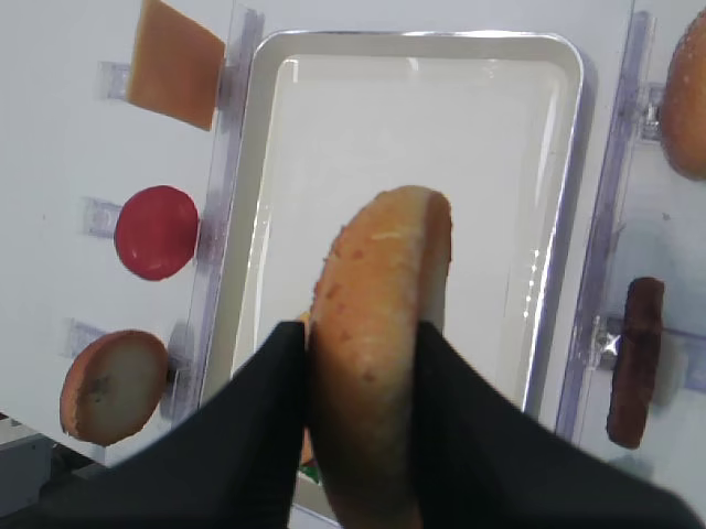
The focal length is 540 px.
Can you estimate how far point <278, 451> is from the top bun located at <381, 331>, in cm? 2.8
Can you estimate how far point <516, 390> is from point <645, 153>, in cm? 17.5
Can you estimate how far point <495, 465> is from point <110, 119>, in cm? 56.7
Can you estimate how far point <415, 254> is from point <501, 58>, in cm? 31.1
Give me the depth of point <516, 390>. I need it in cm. 37.0
